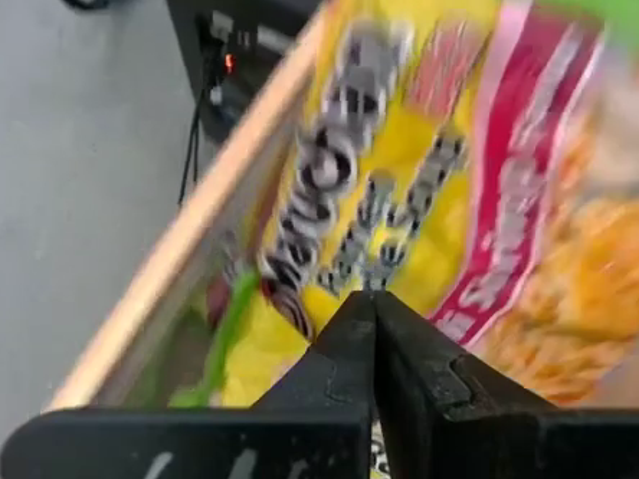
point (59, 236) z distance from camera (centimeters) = 95.6
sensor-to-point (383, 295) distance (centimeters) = 10.2
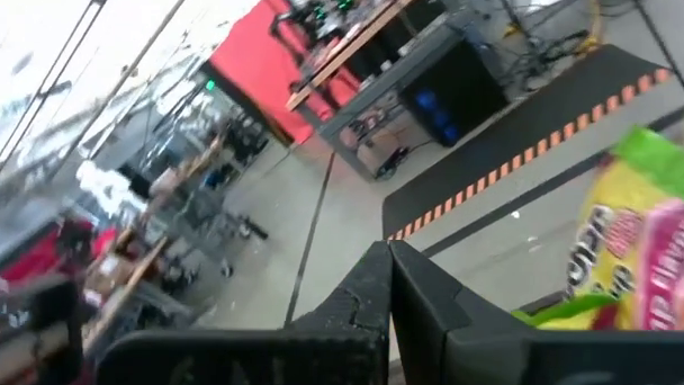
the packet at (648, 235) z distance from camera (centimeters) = 12.5
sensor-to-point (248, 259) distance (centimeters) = 337.0
